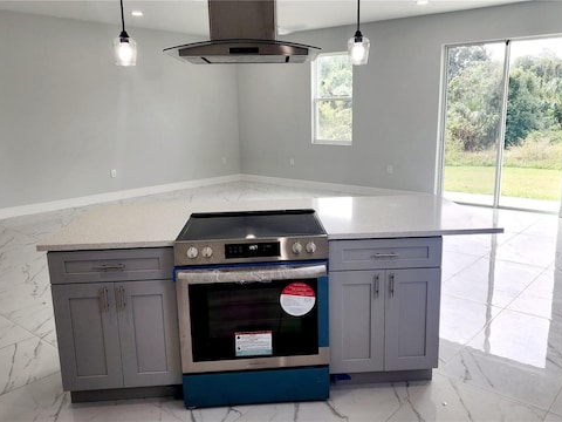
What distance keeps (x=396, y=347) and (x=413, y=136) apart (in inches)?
194

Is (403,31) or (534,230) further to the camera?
(403,31)

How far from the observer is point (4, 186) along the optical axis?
592 cm

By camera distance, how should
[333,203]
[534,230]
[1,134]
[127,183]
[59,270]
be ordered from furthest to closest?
1. [127,183]
2. [1,134]
3. [534,230]
4. [333,203]
5. [59,270]

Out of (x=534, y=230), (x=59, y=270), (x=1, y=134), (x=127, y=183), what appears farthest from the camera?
(x=127, y=183)

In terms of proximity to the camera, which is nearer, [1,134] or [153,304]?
[153,304]

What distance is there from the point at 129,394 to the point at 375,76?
580cm

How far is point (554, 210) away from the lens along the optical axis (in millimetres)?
5626

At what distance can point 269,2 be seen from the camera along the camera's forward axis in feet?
7.11

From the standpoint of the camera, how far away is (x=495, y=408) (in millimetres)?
2039

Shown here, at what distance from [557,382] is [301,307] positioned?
1359 millimetres

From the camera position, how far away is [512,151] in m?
5.83

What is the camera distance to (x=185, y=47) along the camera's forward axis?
2128 mm

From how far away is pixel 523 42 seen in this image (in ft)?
18.2

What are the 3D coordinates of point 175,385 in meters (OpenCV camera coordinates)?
(-0.49, 0.81, 2.15)

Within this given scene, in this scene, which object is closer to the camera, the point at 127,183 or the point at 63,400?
the point at 63,400

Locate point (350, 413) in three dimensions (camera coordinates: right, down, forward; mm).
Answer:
(314, 906, 2038)

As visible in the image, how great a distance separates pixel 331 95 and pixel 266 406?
606 cm

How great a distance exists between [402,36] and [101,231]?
18.4ft

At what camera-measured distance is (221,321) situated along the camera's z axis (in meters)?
2.02

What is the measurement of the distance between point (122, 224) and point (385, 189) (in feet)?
17.6

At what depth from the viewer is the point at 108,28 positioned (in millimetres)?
6639

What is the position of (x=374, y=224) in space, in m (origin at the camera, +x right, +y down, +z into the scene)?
(0.44, 0.06, 2.13)
